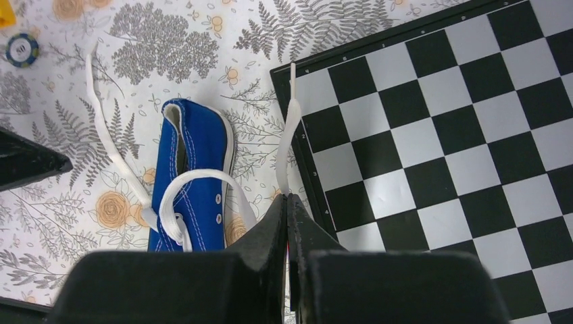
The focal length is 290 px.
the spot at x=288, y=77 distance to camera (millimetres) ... 269
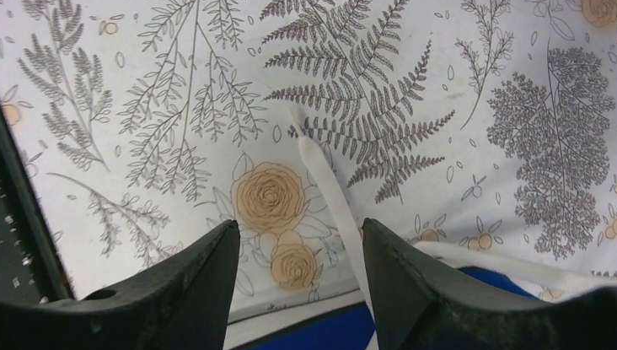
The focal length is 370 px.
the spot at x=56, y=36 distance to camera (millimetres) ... 183
